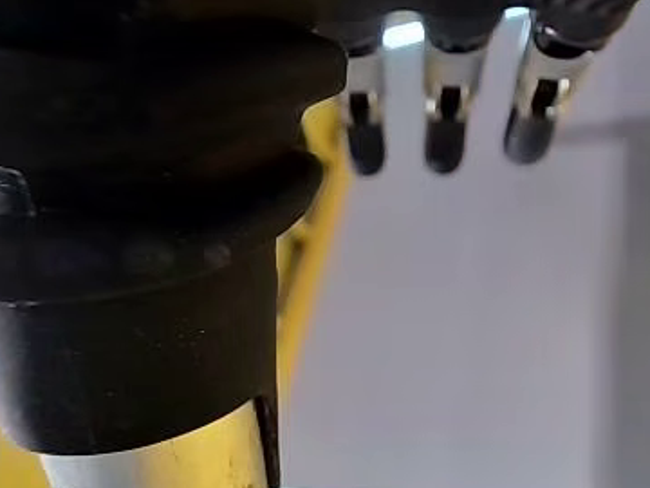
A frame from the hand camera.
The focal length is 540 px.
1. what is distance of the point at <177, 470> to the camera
8.2 centimetres
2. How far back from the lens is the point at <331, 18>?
8.2 centimetres
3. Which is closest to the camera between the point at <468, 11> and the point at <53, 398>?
The point at <53, 398>
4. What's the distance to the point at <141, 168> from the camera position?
5.9 centimetres
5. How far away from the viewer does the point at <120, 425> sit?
7.7 centimetres
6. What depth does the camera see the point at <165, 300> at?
6.8 centimetres
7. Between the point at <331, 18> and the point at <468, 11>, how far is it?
3.3 centimetres
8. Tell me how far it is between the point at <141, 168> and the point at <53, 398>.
3.5 centimetres
